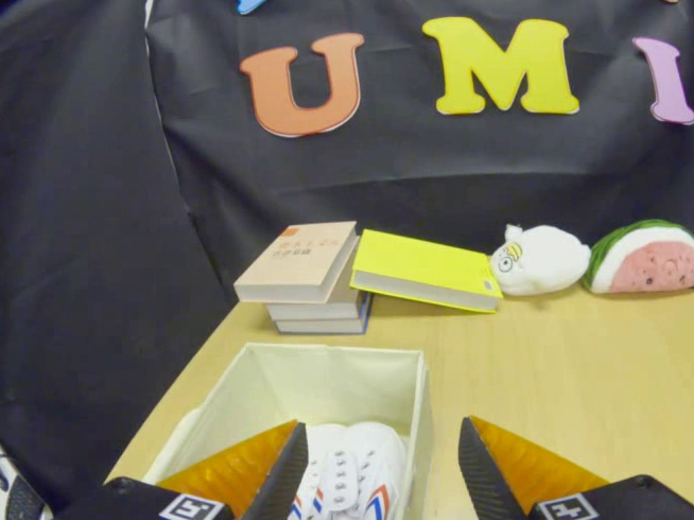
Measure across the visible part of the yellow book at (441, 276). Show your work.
Physical size ≈ 26.0 cm
Opposite edges: (355, 258), (498, 288)
Size in pixels = √((498 - 355)² + (288 - 258)²) = 146 px
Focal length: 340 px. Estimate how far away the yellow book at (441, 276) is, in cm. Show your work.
Depth = focal length · physical size / size in pixels = 340 · 26.0 / 146 = 60.5 cm
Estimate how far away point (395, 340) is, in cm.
56.1
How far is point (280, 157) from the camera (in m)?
0.801
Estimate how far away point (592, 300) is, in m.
0.556
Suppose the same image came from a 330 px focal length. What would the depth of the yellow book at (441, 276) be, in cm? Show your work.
Depth = focal length · physical size / size in pixels = 330 · 26.0 / 146 = 58.8 cm
